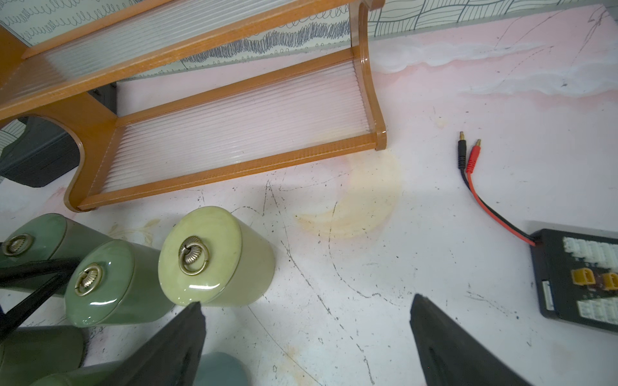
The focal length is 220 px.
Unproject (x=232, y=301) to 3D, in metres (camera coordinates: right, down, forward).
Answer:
(-0.068, 0.097, 0.199)

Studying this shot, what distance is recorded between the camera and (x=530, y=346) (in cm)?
17.4

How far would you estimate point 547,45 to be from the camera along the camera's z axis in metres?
0.291

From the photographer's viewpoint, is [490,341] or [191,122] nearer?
[490,341]

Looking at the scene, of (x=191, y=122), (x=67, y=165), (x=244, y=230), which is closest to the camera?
(x=244, y=230)

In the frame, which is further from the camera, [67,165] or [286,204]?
[67,165]

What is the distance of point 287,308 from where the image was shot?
0.757ft

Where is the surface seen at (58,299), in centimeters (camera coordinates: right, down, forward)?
(-35.5, 15.0, 31.1)

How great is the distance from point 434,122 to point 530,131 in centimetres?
9.9

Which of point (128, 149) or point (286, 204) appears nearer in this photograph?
point (286, 204)

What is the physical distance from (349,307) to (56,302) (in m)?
0.415

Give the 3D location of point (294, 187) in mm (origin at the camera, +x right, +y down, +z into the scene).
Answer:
(-15, -1, 292)

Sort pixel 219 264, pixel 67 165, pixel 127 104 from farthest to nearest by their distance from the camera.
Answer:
pixel 127 104, pixel 67 165, pixel 219 264

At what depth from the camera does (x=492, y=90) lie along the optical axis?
0.283 metres

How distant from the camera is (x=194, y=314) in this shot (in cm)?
9.0

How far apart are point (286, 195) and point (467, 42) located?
1.147 ft

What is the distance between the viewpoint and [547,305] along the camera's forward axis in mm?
173

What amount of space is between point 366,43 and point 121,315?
0.383 metres

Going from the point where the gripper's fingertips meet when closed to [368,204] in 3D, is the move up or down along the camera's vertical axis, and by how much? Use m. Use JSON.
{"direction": "up", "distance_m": 0.033}

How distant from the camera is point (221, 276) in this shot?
6.79 inches

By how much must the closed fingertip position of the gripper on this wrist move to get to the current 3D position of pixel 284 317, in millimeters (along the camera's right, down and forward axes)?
(-23, 75, 132)

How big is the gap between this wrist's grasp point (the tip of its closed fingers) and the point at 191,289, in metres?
0.120

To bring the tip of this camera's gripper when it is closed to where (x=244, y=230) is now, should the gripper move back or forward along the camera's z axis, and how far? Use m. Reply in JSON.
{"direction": "forward", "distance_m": 0.104}

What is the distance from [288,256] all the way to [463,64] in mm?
350

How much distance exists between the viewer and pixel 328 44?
430mm

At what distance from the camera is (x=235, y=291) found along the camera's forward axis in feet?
0.622

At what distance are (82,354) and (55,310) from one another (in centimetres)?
8.9
